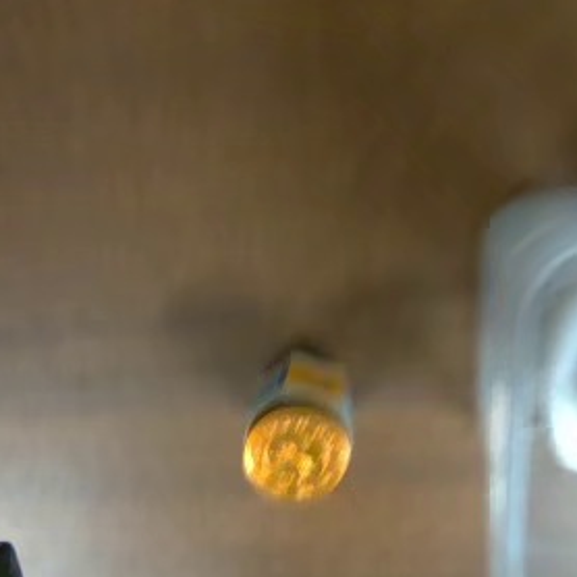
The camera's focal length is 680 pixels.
Hey, how wide's the gold-lidded jar?
1.5 inches
Can u tell how long the gold-lidded jar is
2.4 inches
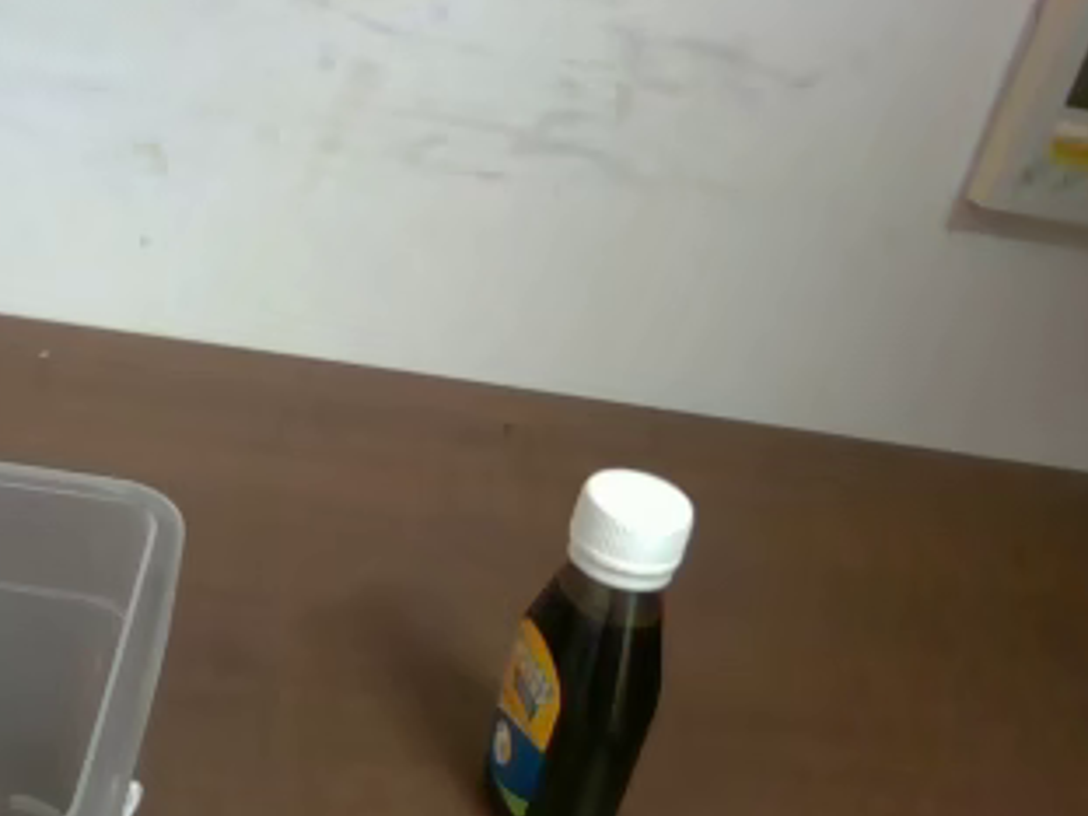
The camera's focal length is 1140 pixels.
Hey, how wide's the white cap?
1.2 inches
